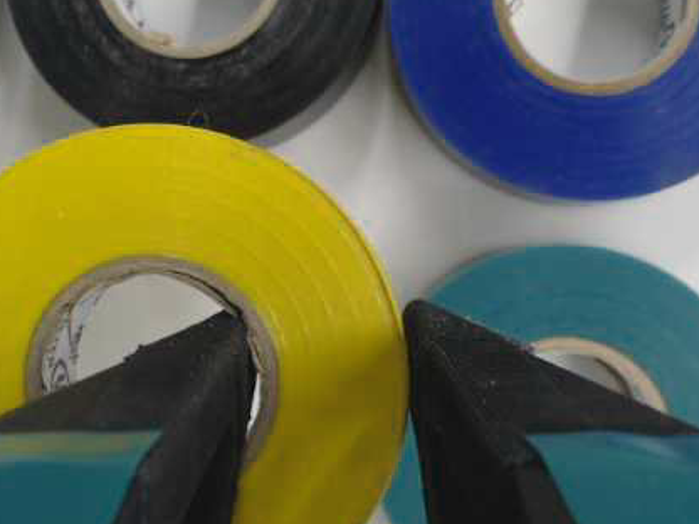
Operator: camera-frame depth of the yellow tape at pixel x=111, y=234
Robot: roughly 12.4 centimetres
